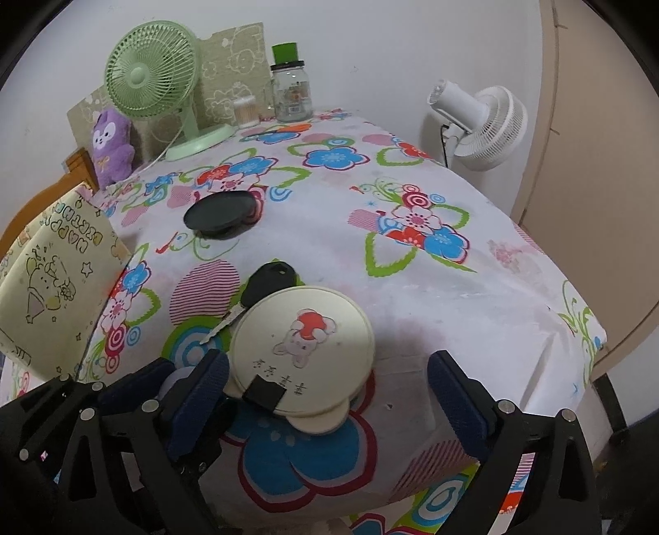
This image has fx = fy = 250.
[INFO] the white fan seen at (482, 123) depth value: 474 millimetres.
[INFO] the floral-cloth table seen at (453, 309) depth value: 132 millimetres.
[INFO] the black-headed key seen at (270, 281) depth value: 155 millimetres.
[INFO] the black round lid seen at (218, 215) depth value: 193 millimetres.
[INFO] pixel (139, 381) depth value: 94 millimetres.
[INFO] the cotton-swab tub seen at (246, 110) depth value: 462 millimetres.
